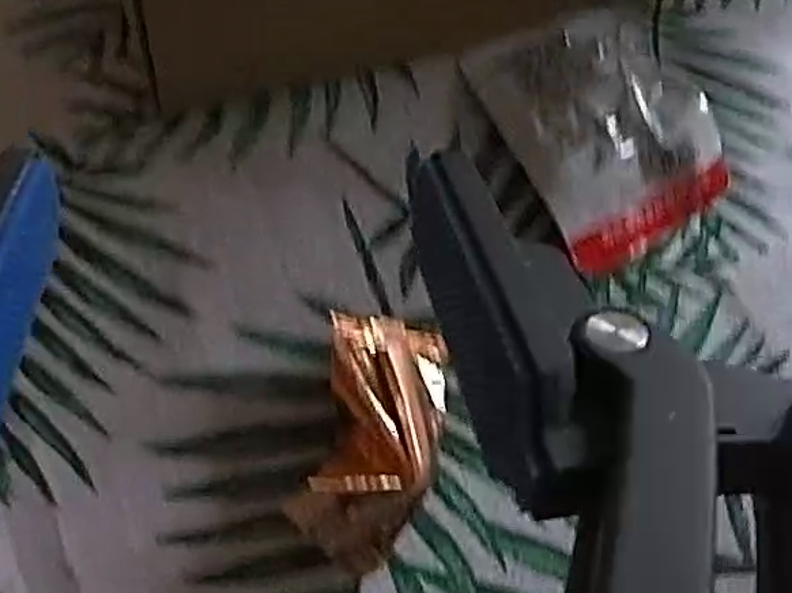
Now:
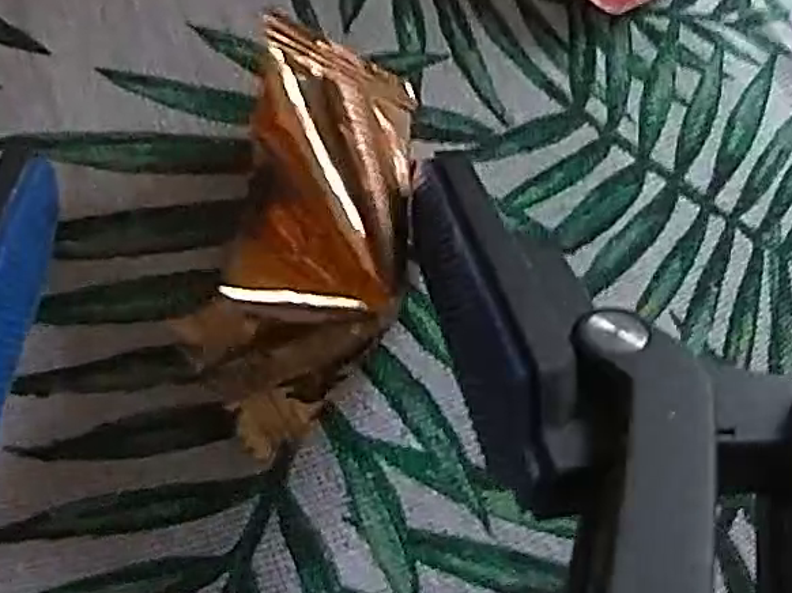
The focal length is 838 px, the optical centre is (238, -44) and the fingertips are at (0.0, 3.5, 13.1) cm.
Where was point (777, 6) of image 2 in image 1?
[729, 250]
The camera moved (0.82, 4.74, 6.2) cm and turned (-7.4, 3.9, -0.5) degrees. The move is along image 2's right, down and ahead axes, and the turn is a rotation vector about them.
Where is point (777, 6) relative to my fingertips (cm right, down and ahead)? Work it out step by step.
In image 1: (729, 250)
Lens distortion: too large to triangulate
Depth by eye ≈ 15.4 cm
Right of the camera ≈ 11.7 cm
Down from the camera ≈ 1.1 cm
Offset = (right, down, depth) − fingertips = (11.7, 1.1, 15.4) − (0.0, 3.5, 13.1) = (11.7, -2.4, 2.3) cm
Is that point where the fingertips would close? no
